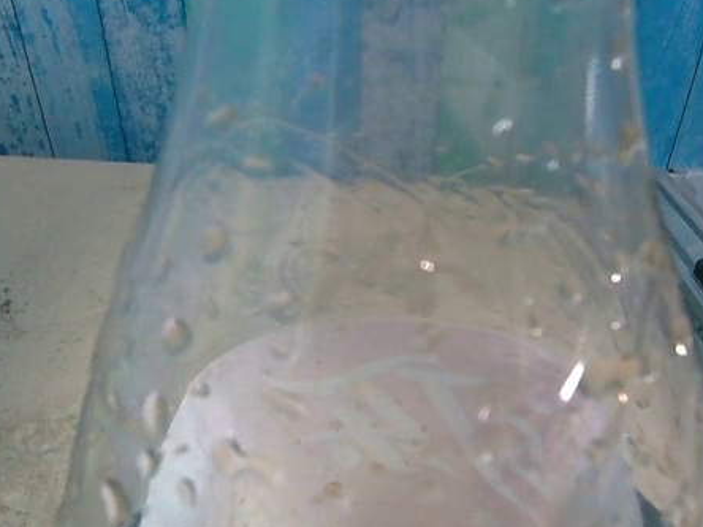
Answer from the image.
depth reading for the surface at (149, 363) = 332 mm.
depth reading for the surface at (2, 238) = 471 mm.
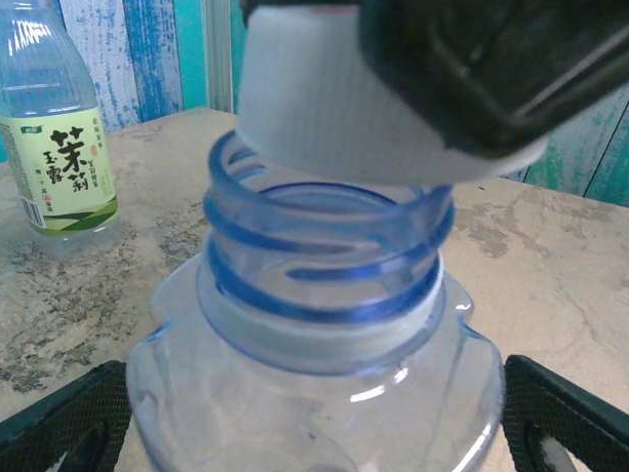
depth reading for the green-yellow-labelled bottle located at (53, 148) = 265 mm.
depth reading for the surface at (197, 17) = 687 mm.
